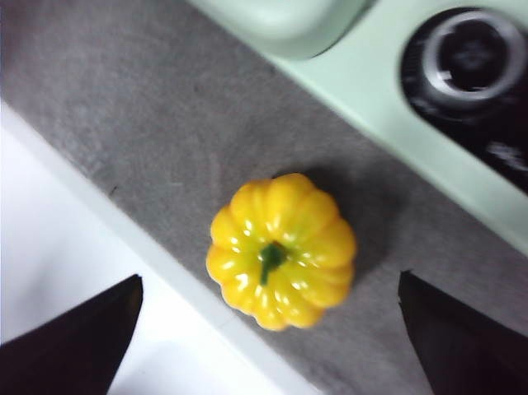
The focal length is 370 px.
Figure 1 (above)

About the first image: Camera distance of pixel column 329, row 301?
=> 18.6 centimeters
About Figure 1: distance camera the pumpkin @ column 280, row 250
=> 18.6 centimeters
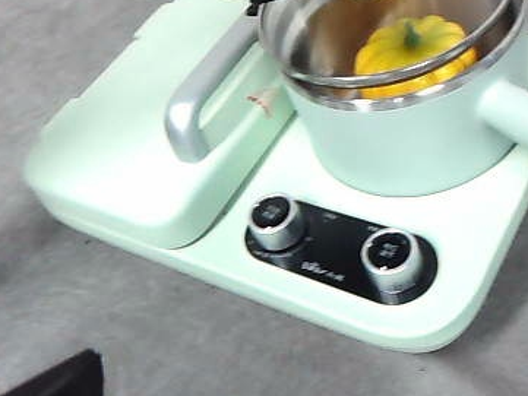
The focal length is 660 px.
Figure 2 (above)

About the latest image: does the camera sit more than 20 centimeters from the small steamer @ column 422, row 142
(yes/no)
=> yes
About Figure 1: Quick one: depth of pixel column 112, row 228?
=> 27.6 centimeters
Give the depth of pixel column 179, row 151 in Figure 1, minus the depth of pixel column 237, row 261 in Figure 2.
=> -17.3 centimeters
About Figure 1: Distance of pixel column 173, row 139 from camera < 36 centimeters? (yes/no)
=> yes
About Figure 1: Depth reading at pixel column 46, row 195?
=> 29.1 centimeters
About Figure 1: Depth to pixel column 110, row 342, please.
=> 10.2 centimeters
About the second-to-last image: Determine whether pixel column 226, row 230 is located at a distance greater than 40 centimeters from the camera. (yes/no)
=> no
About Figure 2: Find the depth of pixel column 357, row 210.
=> 42.2 centimeters
